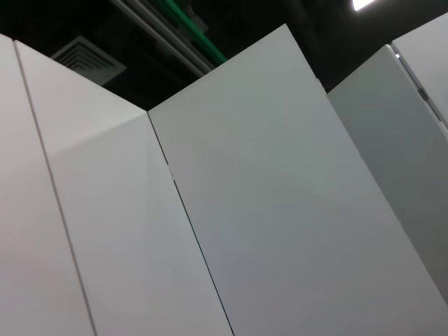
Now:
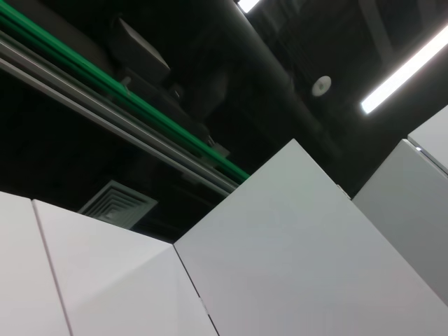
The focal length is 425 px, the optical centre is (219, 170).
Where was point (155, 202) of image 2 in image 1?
[124, 68]
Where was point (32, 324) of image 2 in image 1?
[16, 161]
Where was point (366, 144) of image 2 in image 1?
[345, 44]
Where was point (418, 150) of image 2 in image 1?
[397, 57]
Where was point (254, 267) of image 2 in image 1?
[224, 145]
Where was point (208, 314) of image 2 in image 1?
[174, 180]
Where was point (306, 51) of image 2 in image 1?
out of view
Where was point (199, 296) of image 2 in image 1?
[167, 163]
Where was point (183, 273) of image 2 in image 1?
[154, 140]
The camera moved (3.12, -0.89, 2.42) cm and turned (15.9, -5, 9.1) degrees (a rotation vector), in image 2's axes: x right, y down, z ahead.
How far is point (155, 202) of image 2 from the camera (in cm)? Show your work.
Same point in image 1: (124, 68)
Lens distortion: small
Corrected for the turn = (124, 68) rotated by (-15.9, 5, -9.1) degrees = (159, 201)
Shift in x = 159 − 155 = 4 px, too small to triangulate
Estimated depth ≈ 331.5 cm
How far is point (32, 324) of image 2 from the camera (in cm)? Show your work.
Same point in image 1: (16, 161)
Lens distortion: small
Corrected for the turn = (16, 161) rotated by (-15.9, 5, -9.1) degrees = (63, 309)
Shift in x = 63 − 32 = 31 px
Pixels from centre = 63 − 219 = -156 px
Depth = (focal length × move right − pixels from centre × move ahead) ÷ shift = (425 × 3.12 − (-156) × 2.42) ÷ 31 = (1326 − (-377.52)) ÷ 31 = 1703.52 ÷ 31 = 55.0 cm
